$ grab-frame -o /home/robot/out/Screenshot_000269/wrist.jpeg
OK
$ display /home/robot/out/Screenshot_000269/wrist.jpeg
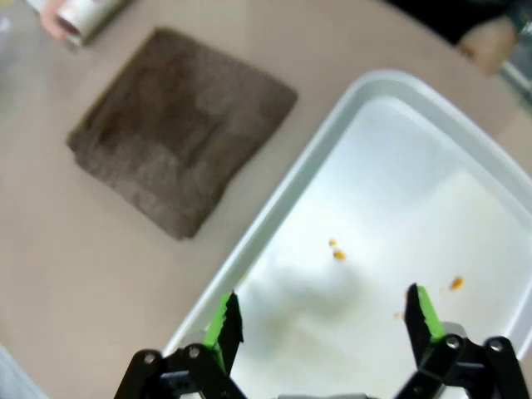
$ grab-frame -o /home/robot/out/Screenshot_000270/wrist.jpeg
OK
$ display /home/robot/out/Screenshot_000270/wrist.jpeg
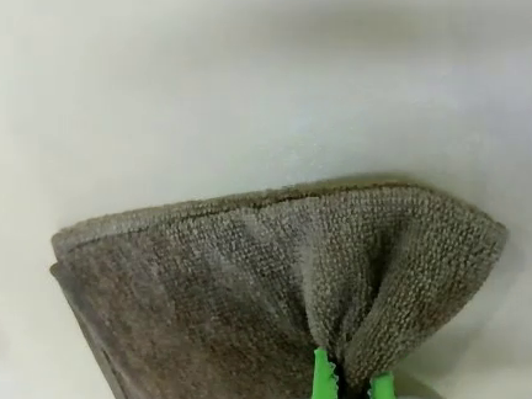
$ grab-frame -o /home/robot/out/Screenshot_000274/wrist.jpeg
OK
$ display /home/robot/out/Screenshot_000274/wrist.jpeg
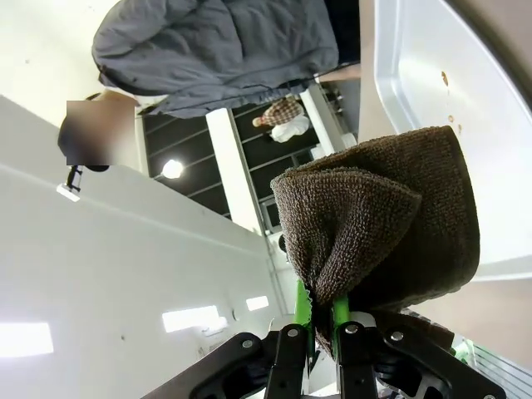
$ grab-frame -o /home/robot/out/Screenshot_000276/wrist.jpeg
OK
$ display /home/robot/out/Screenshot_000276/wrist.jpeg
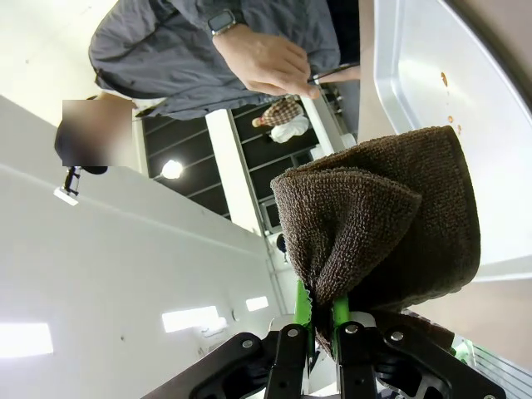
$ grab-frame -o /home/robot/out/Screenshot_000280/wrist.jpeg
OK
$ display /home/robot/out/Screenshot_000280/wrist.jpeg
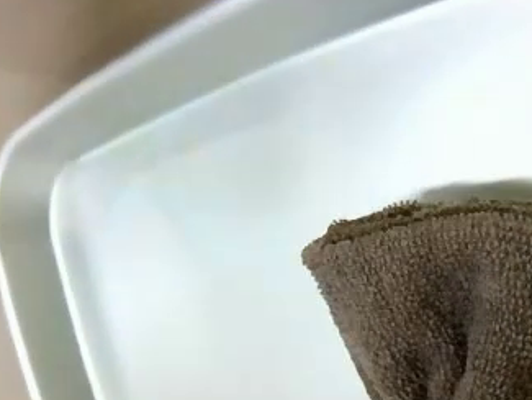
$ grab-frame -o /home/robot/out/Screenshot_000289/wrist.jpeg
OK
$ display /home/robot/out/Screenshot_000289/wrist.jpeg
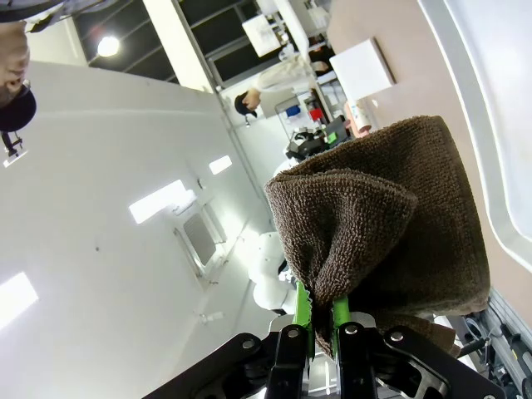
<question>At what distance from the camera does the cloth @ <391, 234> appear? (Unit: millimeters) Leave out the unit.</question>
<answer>116</answer>
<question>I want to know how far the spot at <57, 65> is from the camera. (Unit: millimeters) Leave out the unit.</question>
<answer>1895</answer>
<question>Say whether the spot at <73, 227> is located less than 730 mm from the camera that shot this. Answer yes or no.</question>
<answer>no</answer>
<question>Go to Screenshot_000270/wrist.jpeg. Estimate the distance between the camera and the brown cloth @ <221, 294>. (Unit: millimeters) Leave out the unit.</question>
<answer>150</answer>
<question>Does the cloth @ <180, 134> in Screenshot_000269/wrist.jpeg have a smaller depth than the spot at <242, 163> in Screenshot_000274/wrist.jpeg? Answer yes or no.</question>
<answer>yes</answer>
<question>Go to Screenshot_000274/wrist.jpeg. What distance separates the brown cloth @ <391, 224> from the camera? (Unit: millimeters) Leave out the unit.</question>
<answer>110</answer>
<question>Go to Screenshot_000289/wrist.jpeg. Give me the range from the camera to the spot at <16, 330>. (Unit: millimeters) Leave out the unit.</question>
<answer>1063</answer>
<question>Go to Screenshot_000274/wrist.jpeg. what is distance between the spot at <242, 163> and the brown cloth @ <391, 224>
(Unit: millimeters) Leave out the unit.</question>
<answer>6158</answer>
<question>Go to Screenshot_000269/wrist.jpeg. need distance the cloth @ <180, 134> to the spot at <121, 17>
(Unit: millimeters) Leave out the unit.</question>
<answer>190</answer>
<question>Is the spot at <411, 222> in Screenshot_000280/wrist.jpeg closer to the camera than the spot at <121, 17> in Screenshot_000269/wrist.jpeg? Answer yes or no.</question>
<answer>yes</answer>
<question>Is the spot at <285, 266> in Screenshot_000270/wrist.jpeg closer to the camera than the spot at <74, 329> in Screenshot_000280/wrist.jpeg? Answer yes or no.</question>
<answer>yes</answer>
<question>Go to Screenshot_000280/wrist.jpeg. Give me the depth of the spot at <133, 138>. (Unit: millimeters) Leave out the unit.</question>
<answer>222</answer>
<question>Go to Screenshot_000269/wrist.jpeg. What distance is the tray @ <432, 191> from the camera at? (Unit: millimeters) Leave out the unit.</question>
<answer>239</answer>
